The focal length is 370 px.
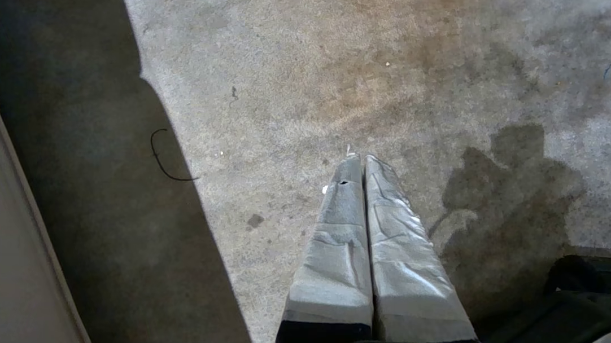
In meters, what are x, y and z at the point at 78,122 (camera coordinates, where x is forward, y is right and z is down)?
(0.561, -0.333, -0.072)

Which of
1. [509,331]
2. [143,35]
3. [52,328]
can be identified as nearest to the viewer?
[509,331]

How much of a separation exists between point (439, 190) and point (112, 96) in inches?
19.46

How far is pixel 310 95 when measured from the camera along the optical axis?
52.7 centimetres

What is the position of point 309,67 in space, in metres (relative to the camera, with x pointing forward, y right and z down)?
(0.525, 0.007, -0.146)

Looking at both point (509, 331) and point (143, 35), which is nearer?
point (509, 331)

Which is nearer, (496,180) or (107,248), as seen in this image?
(496,180)

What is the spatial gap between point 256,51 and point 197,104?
0.372 feet

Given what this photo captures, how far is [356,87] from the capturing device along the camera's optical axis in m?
0.520

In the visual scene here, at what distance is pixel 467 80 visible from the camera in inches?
19.84

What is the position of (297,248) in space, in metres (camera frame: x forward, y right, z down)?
(0.542, -0.012, 0.115)

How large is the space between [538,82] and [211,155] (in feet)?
1.556

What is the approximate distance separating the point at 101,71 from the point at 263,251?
1.161 ft

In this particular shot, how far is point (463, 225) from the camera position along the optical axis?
1.689 feet

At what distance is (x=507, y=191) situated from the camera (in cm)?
50.6

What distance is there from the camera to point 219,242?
552 mm

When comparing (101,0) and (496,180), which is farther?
(101,0)

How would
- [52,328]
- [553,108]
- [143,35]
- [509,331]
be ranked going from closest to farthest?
[509,331]
[52,328]
[553,108]
[143,35]

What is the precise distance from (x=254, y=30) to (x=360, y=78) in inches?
6.48

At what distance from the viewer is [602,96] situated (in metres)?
0.486

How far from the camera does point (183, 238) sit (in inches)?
21.92

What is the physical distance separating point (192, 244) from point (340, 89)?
0.316 m

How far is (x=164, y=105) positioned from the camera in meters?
0.548
